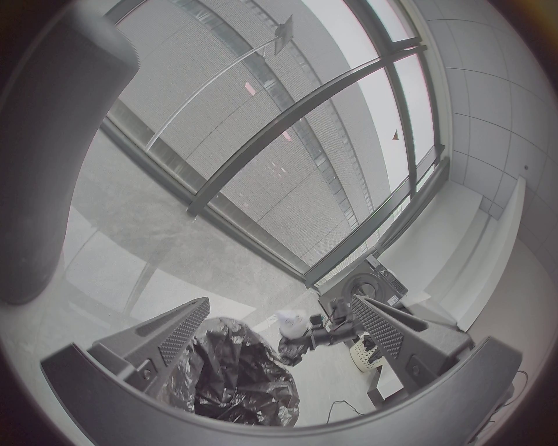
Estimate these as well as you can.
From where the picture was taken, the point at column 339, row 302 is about 0.395 m away.
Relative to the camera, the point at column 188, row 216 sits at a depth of 0.762 m.
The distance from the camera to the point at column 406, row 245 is 1.551 m.
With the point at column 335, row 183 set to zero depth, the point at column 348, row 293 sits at 0.240 m.
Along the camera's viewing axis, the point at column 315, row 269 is 1.689 m out.
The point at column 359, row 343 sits 1.121 m from the camera.
